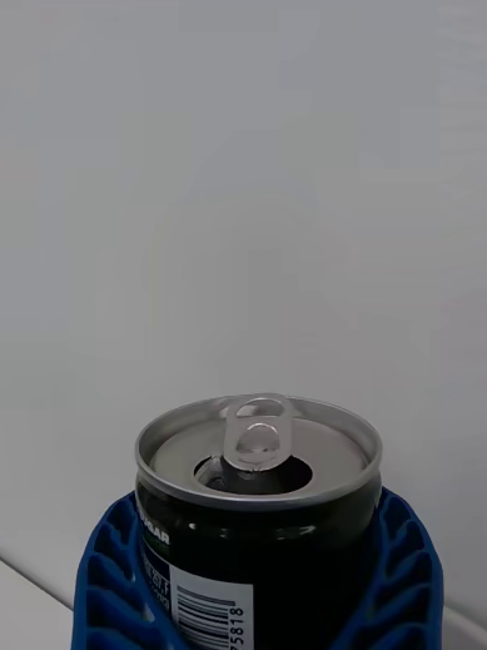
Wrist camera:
Looking through the camera, the point at (63, 283) is about 28.5 centimetres away.
Looking through the camera, the point at (80, 382) is about 31.5 centimetres away.
Looking through the camera, the point at (229, 123) is about 19.2 centimetres away.
Looking through the camera, the point at (14, 615) is about 48.6 centimetres away.
Looking through the camera, the point at (184, 281) is about 23.3 centimetres away.
Looking through the camera, the point at (227, 332) is about 23.1 centimetres away.
